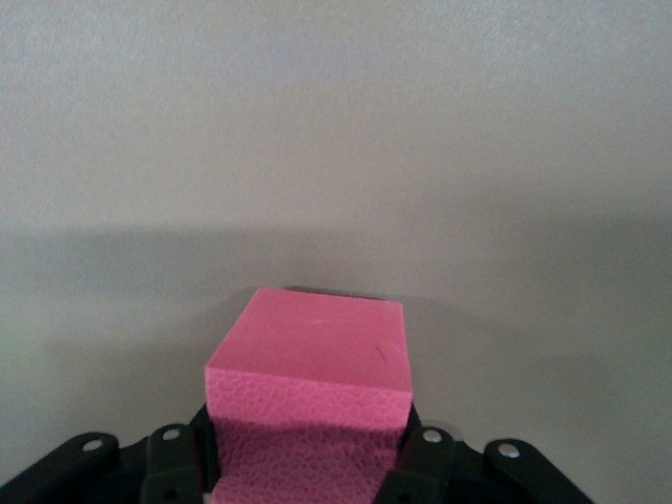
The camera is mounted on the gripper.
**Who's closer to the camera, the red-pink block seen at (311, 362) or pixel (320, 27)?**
the red-pink block seen at (311, 362)

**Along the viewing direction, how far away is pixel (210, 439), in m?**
around 0.123 m

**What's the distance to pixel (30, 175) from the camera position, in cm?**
around 17.6 cm

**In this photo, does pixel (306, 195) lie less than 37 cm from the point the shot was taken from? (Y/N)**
Y

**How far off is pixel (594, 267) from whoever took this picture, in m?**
around 0.177 m

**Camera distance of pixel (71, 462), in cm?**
around 9.9 cm

